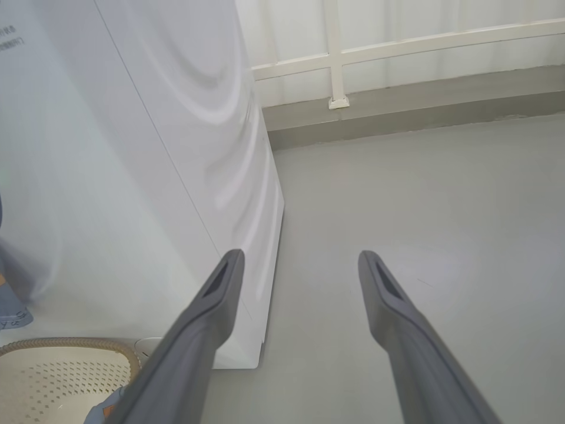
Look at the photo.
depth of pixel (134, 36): 24.1 centimetres
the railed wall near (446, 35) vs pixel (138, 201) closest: pixel (138, 201)
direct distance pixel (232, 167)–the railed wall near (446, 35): 94.9 centimetres
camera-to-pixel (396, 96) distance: 107.8 centimetres
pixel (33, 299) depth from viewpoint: 35.0 centimetres
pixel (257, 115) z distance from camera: 62.1 centimetres
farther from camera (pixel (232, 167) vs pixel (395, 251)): pixel (395, 251)
